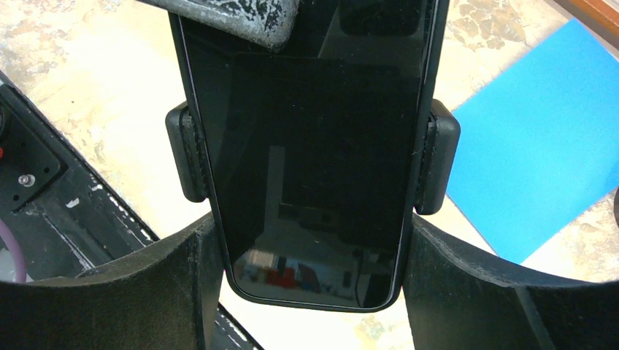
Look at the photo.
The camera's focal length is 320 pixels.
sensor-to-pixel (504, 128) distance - 33 centimetres
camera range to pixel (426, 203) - 11 centimetres
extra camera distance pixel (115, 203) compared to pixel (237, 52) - 24 centimetres
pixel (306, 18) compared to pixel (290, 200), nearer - pixel (306, 18)
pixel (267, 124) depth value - 10 centimetres
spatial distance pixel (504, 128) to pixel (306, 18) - 32 centimetres
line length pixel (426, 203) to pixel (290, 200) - 5 centimetres
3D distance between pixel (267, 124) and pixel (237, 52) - 2 centimetres
